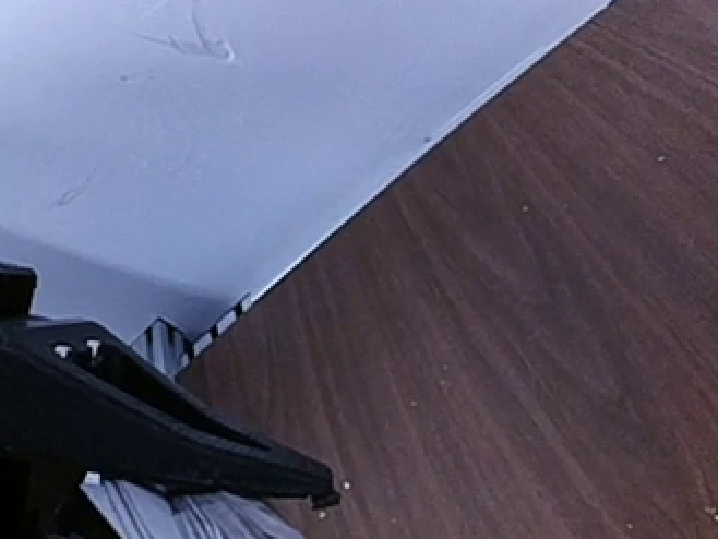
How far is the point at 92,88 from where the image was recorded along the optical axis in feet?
1.669

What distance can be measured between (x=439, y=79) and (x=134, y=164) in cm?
24.6

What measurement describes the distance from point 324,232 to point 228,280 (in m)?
0.093

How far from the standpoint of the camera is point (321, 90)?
55.8 centimetres

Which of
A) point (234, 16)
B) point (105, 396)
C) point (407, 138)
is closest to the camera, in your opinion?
point (105, 396)

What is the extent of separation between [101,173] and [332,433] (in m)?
0.279

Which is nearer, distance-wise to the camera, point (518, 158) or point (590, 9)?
point (518, 158)

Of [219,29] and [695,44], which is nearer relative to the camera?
[695,44]

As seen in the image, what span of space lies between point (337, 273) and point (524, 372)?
184mm

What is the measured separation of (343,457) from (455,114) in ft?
1.005

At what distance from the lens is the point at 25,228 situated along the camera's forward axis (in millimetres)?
558

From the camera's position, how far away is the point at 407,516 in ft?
1.200

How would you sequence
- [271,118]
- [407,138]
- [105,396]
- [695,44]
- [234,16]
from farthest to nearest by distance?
1. [407,138]
2. [271,118]
3. [234,16]
4. [695,44]
5. [105,396]

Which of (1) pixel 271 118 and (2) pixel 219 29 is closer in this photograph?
(2) pixel 219 29

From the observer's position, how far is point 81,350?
0.499ft

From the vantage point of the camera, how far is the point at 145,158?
0.552 metres

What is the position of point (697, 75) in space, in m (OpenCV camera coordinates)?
(0.198, -0.119, 0.399)

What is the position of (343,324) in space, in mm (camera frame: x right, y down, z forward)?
(-10, 35, 481)

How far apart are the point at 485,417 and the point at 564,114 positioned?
20.6cm

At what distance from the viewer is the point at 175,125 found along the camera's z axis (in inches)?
21.39

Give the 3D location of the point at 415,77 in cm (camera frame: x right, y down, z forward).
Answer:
(4.4, -15.1, 56.8)

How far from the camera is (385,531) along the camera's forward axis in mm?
369

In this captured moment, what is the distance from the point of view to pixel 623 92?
432 millimetres
